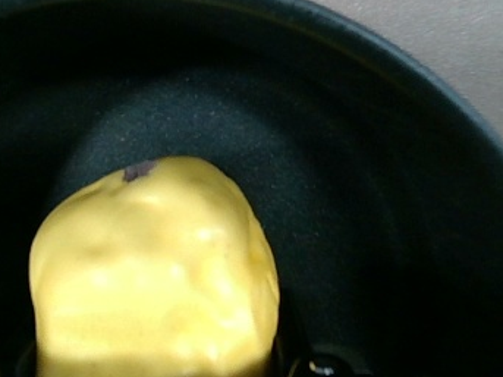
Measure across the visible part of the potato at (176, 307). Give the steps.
True size ≈ 5.4 cm
Edges: (34, 307), (279, 307)
Apparent size = 279 − 34 = 245 px
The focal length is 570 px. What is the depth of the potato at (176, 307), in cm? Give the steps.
Distance from the camera = focal length × true size / apparent size = 570 × 5.4 / 245 = 12.6 cm
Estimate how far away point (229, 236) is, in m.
0.124
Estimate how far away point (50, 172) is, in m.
0.184
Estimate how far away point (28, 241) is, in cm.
18.5
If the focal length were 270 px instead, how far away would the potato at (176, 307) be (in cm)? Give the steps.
Distance from the camera = focal length × true size / apparent size = 270 × 5.4 / 245 = 6.0 cm
